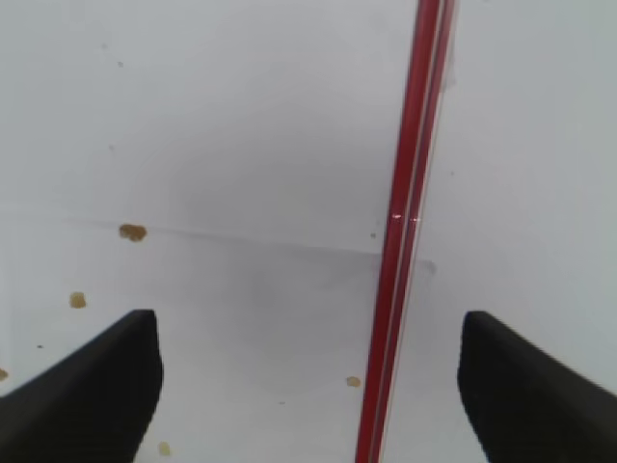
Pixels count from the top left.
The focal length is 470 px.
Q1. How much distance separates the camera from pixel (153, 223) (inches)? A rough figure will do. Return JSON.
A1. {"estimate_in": 7}

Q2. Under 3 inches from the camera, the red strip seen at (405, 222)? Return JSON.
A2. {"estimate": false}

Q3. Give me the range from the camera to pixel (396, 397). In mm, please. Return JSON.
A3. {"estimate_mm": 198}

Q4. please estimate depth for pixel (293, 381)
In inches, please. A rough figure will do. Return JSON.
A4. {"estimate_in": 8}

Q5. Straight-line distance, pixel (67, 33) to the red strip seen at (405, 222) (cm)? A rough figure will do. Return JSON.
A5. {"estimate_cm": 12}

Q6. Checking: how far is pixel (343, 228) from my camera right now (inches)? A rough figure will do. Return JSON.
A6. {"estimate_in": 7}

